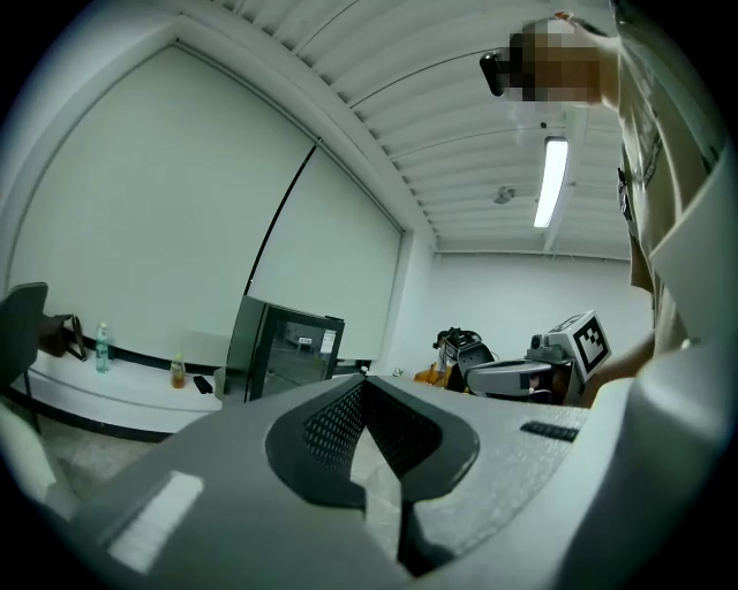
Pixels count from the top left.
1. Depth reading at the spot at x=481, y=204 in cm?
In this image, the depth of the spot at x=481, y=204 is roughly 201 centimeters.
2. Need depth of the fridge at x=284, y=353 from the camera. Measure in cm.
From where the picture was taken, the fridge at x=284, y=353 is about 59 centimeters away.
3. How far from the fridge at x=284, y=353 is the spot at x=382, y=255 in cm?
From the spot at x=382, y=255 to the fridge at x=284, y=353 it is 190 centimeters.
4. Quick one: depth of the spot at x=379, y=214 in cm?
The depth of the spot at x=379, y=214 is 218 centimeters.
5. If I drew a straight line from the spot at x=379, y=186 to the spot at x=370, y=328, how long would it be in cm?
distance from the spot at x=379, y=186 to the spot at x=370, y=328 is roughly 176 centimeters
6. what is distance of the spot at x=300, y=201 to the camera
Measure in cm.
The spot at x=300, y=201 is at a depth of 134 centimeters.
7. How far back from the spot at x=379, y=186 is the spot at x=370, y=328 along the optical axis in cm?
The depth of the spot at x=370, y=328 exceeds that of the spot at x=379, y=186 by 34 centimeters.
